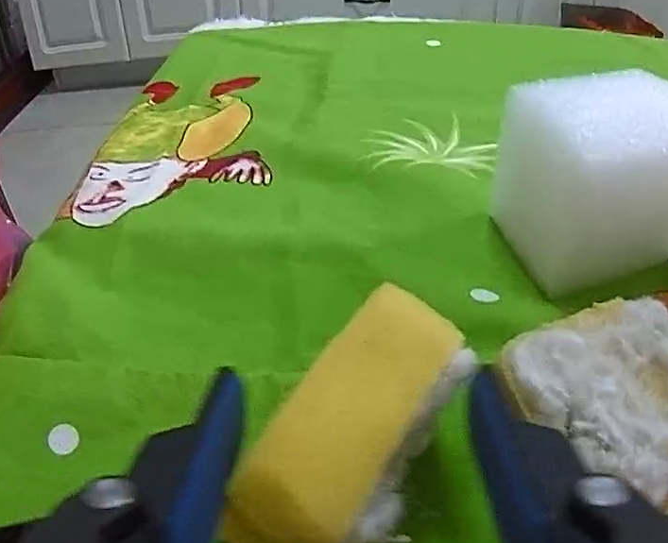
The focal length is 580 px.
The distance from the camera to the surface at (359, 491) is 4.1 inches.
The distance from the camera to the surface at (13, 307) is 7.8 inches.
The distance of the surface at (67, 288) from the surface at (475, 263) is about 6.0 inches.
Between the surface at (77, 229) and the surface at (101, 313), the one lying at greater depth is the surface at (77, 229).
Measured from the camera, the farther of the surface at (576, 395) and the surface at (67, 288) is the surface at (67, 288).
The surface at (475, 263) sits 8.1 inches from the camera.
